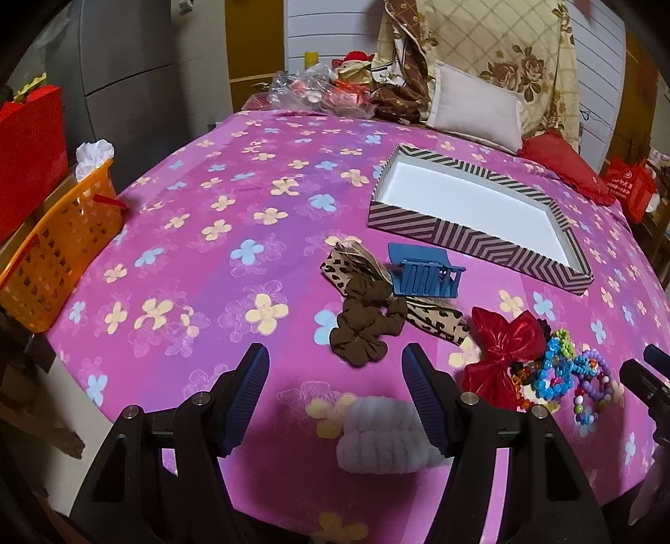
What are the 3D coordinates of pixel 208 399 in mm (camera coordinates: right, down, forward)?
(-43, 40, 74)

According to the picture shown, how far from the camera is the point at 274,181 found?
0.37 metres

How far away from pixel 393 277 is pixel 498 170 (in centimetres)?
46.2

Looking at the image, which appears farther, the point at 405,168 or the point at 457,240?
the point at 405,168

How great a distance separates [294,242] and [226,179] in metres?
0.23

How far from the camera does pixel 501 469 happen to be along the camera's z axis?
127mm

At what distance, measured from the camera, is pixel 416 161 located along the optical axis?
1.386 ft

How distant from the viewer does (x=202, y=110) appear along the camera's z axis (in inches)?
46.54

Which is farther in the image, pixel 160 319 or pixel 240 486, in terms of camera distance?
pixel 160 319

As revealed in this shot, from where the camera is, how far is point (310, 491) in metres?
0.13

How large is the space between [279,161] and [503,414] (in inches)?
19.46

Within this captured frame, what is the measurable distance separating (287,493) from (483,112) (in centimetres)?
115.0

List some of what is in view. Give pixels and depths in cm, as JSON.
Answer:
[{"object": "white scrunchie", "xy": [383, 435], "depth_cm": 12.3}]

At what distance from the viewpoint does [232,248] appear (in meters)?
0.28

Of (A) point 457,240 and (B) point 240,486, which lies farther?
(A) point 457,240

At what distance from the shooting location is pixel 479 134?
0.74 metres

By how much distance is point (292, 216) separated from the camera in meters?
0.32

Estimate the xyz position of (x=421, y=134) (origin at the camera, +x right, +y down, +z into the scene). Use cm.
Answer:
(23.9, -40.5, 60.2)
